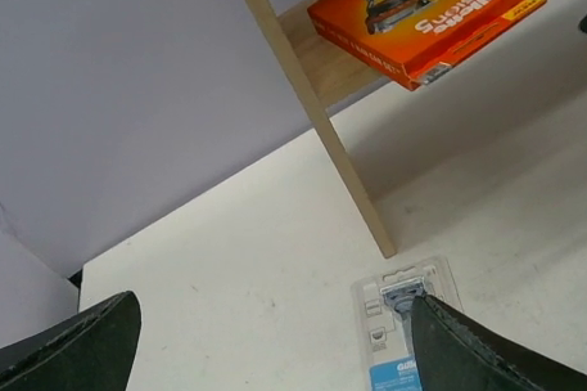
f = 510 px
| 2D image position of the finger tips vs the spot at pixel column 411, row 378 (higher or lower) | higher |
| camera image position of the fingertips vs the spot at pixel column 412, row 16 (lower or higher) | lower |
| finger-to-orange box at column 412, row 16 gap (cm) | 30.5 |
